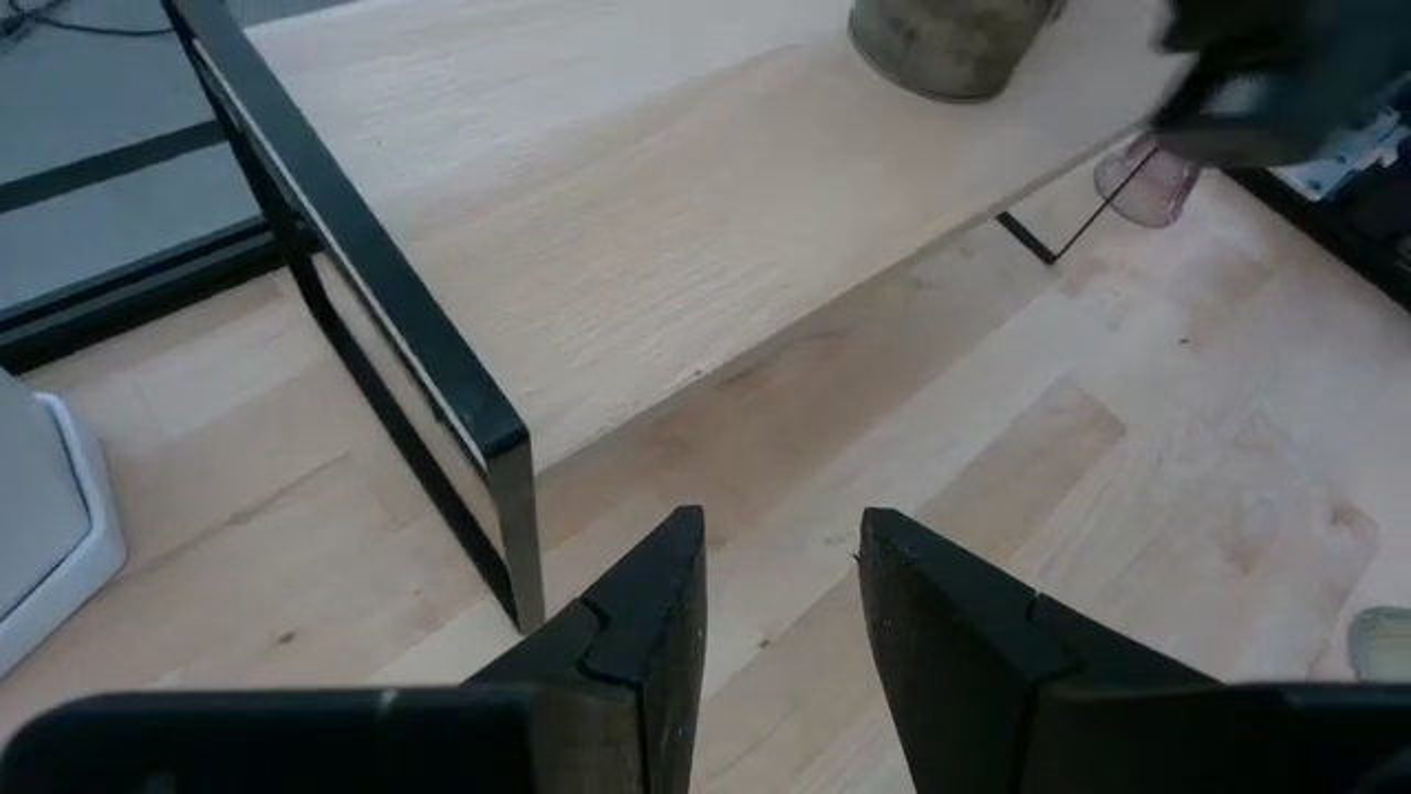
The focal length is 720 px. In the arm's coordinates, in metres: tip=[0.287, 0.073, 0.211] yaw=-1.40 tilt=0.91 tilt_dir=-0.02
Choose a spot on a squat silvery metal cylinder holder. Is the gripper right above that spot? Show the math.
Squat silvery metal cylinder holder: pixel (949, 45)
Spot straight below the gripper: (613, 717)
Offset right in the picture ~ 0.102 m
Offset up in the picture ~ 0.241 m
Picture right, in the arm's axes = (cos(yaw), sin(yaw)) = (cos(-1.40), sin(-1.40)) = (0.170, -0.985)
Picture up, in the arm's axes = (-sin(yaw), cos(yaw)) = (0.985, 0.170)
Move = offset right * picture right + offset up * picture up = 0.102 * (0.170, -0.985) + 0.241 * (0.985, 0.170) = (0.255, -0.059) m
Goal = tip + move = (0.287, 0.073) + (0.255, -0.059) = (0.542, 0.014) m
Length of the move = sqrt(0.255**2 + (-0.059)**2) = 0.262 m
Lined up (within 0.02 m)? 0.262 >= 0.02, so no
